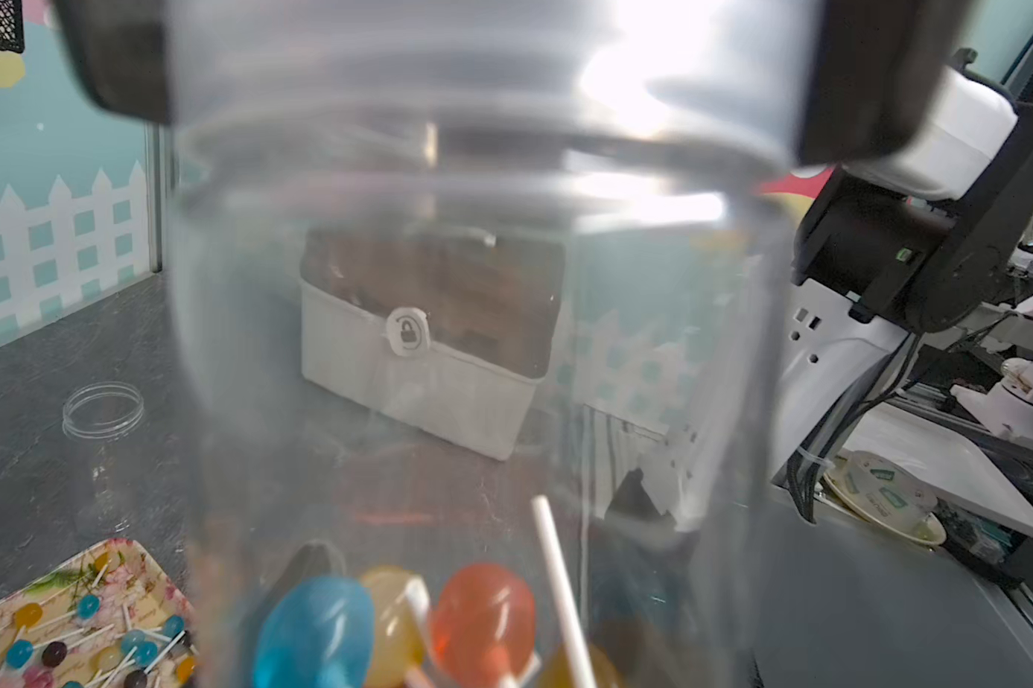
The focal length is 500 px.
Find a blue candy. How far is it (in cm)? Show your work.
Position in the image: (313, 640)
Opposite edges: (257, 642), (369, 661)
Span in pixels = √((369 − 257)² + (661 − 642)²) = 114 px
Actual span ≈ 1.6 cm
Depth = focal length × actual span ÷ span in pixels = 500 × 1.6 ÷ 114 = 7.0 cm
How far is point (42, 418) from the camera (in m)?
0.434
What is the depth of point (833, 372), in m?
0.296
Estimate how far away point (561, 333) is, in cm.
16.0
